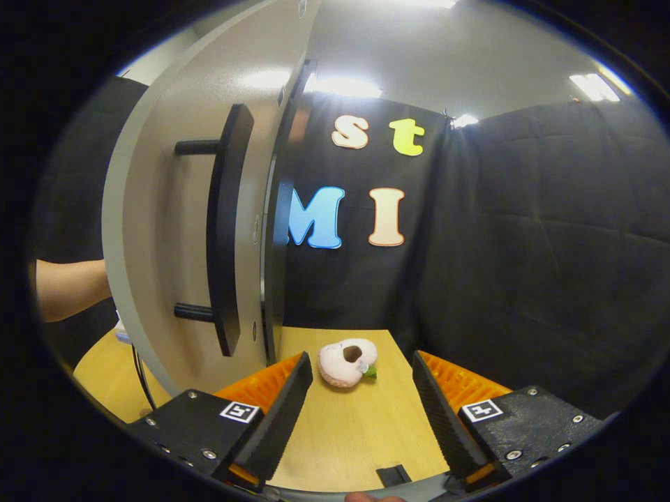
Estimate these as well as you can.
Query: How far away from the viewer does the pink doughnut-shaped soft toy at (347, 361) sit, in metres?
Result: 0.504m.
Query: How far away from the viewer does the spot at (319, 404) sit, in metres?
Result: 0.433m.
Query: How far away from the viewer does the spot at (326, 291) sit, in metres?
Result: 0.897m.
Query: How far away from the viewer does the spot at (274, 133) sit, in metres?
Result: 0.329m.
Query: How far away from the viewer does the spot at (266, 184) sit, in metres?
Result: 0.370m.
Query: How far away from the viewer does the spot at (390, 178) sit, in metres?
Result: 0.944m.
